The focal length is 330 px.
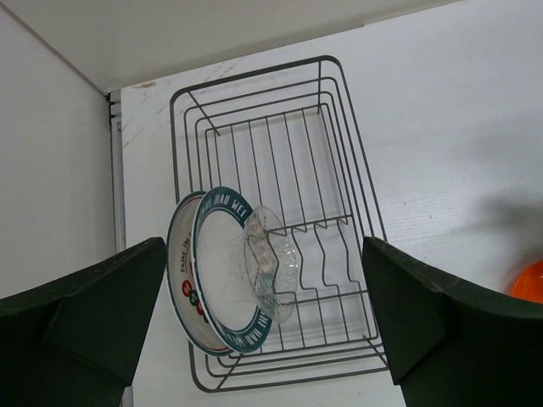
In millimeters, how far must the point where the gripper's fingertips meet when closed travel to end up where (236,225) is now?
303

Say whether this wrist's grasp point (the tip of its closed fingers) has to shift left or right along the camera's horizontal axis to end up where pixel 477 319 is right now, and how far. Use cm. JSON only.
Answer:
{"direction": "right", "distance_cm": 4.6}

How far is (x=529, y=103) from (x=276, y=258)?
0.458 metres

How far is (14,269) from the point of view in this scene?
395 millimetres

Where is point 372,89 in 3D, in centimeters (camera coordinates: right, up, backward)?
(16.6, 20.0, -55.5)

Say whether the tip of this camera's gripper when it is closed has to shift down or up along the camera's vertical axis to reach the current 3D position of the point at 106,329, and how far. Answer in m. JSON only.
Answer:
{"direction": "down", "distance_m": 0.020}

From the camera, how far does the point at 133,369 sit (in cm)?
11.8

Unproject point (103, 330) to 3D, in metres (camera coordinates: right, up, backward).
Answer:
(-0.051, -0.036, -0.098)

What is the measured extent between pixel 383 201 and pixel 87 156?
50.7 cm

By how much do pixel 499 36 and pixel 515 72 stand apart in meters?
0.071

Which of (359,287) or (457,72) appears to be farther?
(457,72)

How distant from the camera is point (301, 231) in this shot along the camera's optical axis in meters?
0.509

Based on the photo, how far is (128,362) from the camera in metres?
0.114

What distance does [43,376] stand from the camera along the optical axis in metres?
0.073

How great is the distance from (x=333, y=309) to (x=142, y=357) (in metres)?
0.298

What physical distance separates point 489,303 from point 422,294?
0.062 feet

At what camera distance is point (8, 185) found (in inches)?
16.15

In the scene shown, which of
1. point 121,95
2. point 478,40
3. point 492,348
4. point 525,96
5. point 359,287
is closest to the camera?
point 492,348

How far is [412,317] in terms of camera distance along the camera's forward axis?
9.6 cm

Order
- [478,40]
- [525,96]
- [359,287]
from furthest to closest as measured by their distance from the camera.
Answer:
[478,40] → [525,96] → [359,287]

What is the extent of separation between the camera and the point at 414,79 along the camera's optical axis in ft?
1.799

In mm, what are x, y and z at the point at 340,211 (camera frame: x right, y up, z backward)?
(103, -5, -512)

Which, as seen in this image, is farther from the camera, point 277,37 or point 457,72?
point 277,37

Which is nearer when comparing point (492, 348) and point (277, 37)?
point (492, 348)

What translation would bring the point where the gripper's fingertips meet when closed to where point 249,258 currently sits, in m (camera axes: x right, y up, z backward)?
(-0.023, -0.043, -0.244)

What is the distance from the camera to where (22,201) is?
0.426 m
